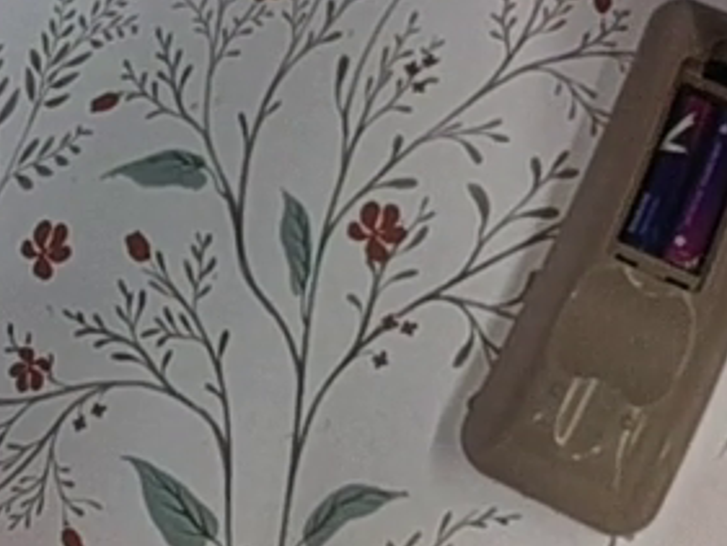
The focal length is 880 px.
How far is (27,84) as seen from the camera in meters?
0.26

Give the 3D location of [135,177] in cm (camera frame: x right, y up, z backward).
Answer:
(-6.5, 2.7, -24.5)

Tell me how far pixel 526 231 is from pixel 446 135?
0.03m

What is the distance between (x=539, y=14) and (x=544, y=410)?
0.373 ft

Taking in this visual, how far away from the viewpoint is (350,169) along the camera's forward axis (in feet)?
0.77

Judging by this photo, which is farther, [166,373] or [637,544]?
[166,373]

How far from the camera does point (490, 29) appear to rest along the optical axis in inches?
9.46

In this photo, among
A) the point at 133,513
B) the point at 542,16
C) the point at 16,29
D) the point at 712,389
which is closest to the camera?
the point at 712,389

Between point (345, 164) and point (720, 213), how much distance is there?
9.9 cm

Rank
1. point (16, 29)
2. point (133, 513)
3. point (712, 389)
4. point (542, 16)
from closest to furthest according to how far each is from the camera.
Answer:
point (712, 389) → point (133, 513) → point (542, 16) → point (16, 29)

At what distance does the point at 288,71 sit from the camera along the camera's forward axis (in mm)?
247

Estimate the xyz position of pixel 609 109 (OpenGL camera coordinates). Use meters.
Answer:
(0.066, 0.042, -0.228)

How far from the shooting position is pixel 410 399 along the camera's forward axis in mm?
215

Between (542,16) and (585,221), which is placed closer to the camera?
(585,221)

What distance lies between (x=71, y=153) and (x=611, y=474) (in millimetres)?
175

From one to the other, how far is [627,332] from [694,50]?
2.89 inches

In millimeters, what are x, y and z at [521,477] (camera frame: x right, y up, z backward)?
(35, -45, -189)

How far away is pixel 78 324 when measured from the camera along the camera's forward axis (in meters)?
0.23

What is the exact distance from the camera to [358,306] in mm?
225

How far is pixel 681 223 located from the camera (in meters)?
0.20

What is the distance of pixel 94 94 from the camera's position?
0.841 ft

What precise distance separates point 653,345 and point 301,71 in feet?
0.41

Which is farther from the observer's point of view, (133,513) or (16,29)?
(16,29)
